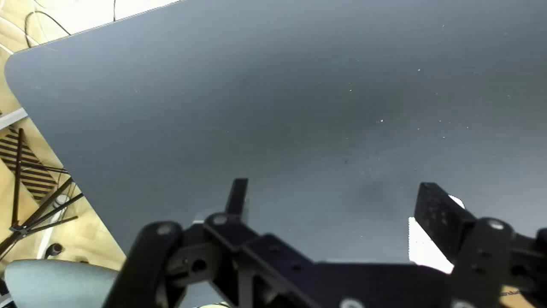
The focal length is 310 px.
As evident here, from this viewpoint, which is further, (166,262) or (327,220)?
(327,220)

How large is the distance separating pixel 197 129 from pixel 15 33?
4.397ft

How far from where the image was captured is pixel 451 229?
0.13 meters

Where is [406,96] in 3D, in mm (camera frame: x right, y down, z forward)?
(242, -108, 576)

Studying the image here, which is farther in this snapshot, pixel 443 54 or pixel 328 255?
pixel 328 255

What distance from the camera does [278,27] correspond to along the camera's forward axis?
1.703ft

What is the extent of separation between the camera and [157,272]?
88 millimetres

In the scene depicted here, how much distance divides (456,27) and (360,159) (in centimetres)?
28.0

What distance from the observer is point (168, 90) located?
0.56 m

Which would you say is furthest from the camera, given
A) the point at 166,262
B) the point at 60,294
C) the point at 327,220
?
the point at 60,294

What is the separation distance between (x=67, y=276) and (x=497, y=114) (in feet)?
5.07

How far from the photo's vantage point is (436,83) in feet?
1.85

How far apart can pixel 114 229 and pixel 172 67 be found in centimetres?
40.3

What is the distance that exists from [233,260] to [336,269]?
0.03 m

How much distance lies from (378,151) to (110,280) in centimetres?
122.0

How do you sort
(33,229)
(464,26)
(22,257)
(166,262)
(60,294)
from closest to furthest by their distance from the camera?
(166,262), (464,26), (60,294), (33,229), (22,257)

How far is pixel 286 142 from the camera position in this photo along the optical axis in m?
0.61

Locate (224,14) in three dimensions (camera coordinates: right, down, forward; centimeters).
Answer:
(-8.1, -23.0, 50.9)

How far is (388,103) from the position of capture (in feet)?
1.91

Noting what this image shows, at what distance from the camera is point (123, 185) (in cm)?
65.5

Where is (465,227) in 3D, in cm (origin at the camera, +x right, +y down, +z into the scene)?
(7.5, 2.8, 12.3)

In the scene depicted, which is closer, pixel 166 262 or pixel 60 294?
pixel 166 262

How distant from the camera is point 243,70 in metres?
0.55
